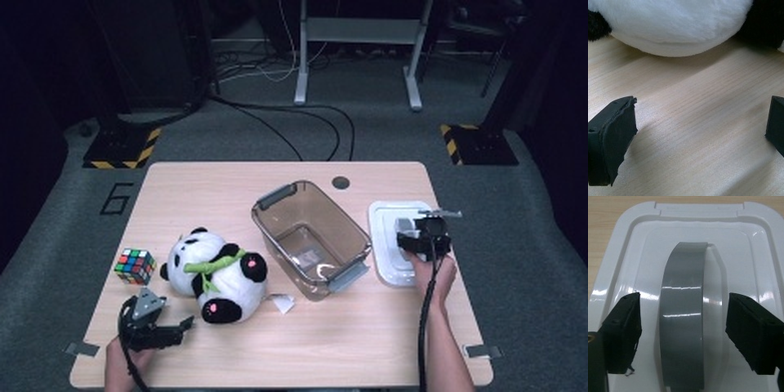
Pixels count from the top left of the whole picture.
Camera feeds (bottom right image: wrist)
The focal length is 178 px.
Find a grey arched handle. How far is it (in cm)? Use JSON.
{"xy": [683, 306], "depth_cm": 10.3}
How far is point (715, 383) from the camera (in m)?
0.124
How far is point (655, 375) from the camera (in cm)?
12.9
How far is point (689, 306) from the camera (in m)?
0.102
